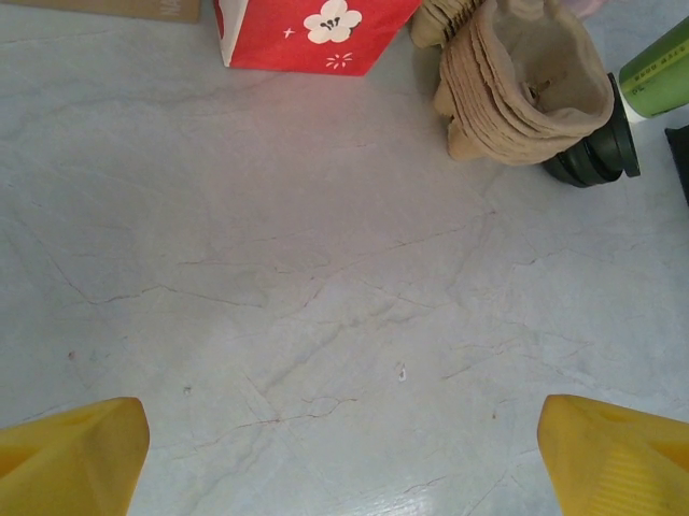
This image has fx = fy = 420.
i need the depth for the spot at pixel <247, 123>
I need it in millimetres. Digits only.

285

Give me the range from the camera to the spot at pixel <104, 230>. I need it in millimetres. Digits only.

235

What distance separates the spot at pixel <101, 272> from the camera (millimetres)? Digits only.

229

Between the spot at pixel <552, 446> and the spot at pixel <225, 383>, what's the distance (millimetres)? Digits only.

190

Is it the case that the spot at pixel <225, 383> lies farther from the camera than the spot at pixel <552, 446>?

yes

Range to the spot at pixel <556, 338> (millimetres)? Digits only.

347

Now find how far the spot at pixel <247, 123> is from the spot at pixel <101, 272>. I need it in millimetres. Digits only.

132

